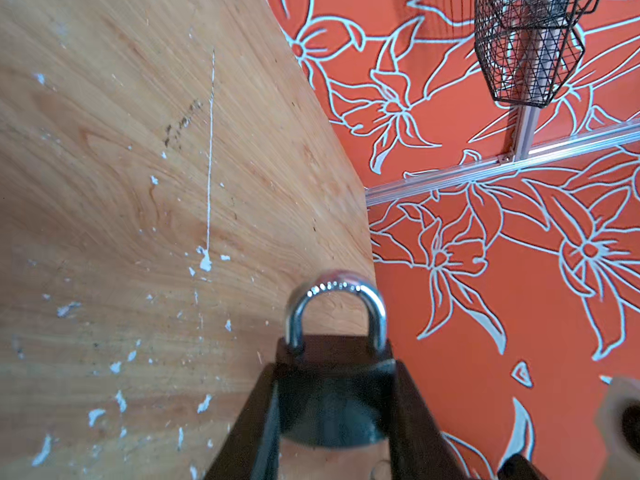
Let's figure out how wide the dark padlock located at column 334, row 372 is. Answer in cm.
Around 3.2 cm.

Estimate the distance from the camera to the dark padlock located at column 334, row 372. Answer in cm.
Around 8.0 cm.

